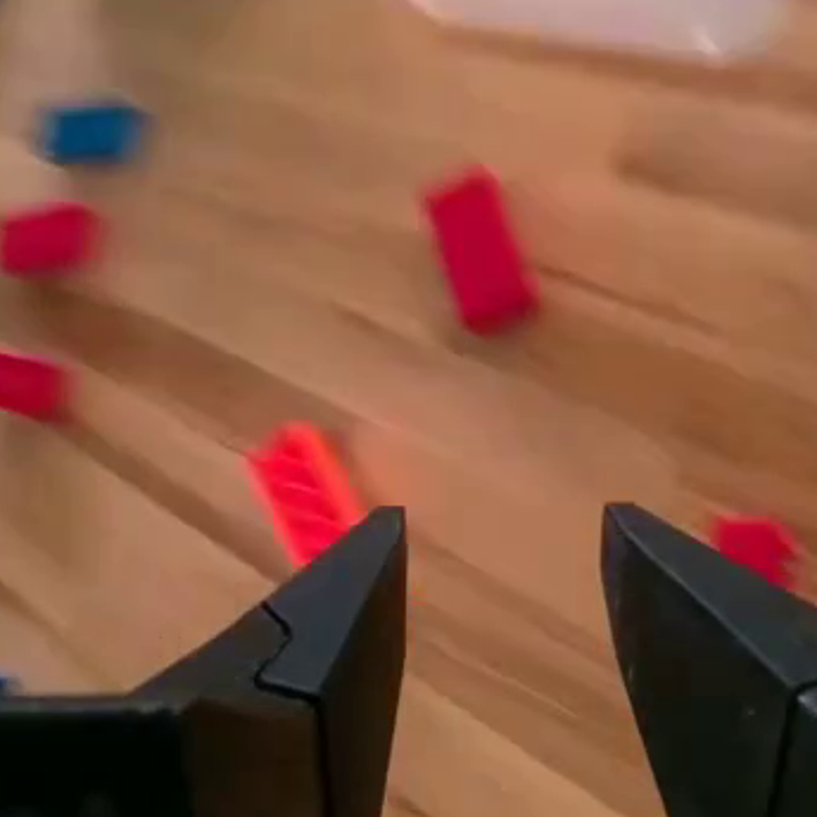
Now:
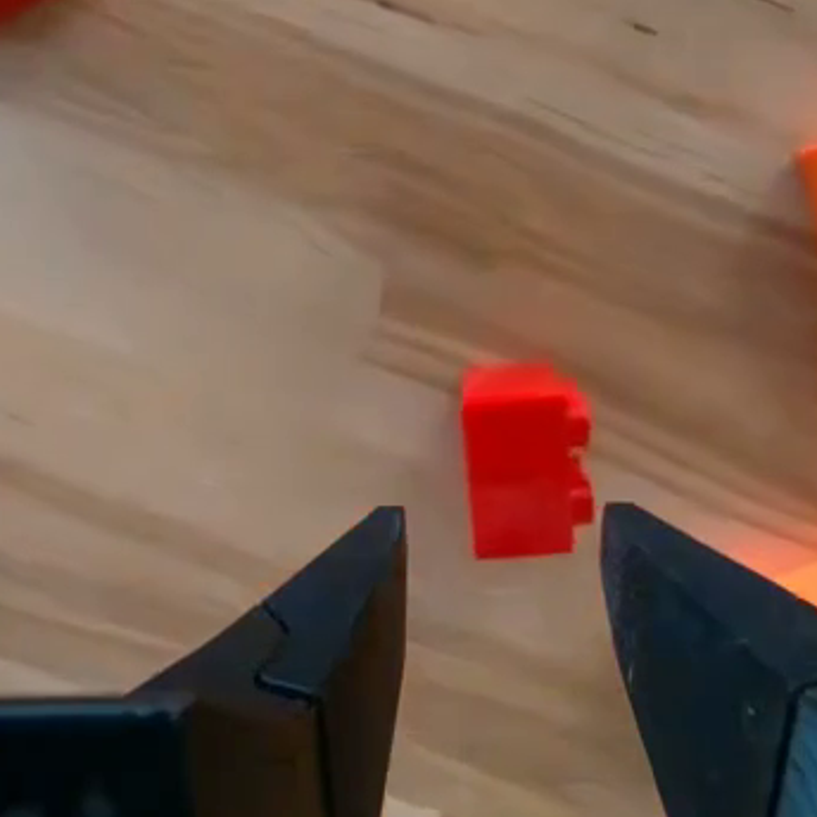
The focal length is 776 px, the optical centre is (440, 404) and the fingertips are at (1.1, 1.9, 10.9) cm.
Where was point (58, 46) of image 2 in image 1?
[525, 343]
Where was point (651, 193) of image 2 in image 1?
out of view
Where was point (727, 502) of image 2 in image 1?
out of view
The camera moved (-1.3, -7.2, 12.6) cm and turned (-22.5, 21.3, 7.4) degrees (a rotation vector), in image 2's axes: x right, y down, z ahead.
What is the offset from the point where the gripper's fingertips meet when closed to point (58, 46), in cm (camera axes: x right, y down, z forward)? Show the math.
In image 1: (525, 343)
Lens distortion: small
With the camera's turn undone = (525, 343) rotated by (22.5, -21.3, -7.4) degrees = (188, 6)
Disparity in x = 188 - 58 = 130 px
Pixels from centre = 188 - 440 = -252 px
Depth = (focal length * move right - pixels from centre * move ahead) / disparity = (776 * (-1.3) - (-252) * 12.6) / 130 = (-1008.8 - (-3175.2)) / 130 = 2166.4 / 130 = 16.7 cm
Right of the camera = (x - centre x) * depth / focal length = (58 - 440) * 16.7 / 776 = -8.2 cm
Down from the camera = (y - centre y) * depth / focal length = (46 - 404) * 16.7 / 776 = -7.7 cm
From the fingertips = (right, down, depth) - fingertips = (-8.2, -7.7, 16.7) - (1.1, 1.9, 10.9) = (-9.3, -9.6, 5.8) cm
Between the fingers? no
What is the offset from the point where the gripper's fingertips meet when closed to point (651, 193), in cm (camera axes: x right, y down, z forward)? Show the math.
In image 1: out of view, so can't triangulate
Depth: about 16.1 cm
Right of the camera = (x - centre x) * depth / focal length = (651 - 440) * 16.1 / 776 = 4.4 cm
Down from the camera = (y - centre y) * depth / focal length = (193 - 404) * 16.1 / 776 = -4.4 cm
From the fingertips = (right, down, depth) - fingertips = (4.4, -4.4, 16.1) - (1.1, 1.9, 10.9) = (3.3, -6.3, 5.2) cm
Between the fingers? no
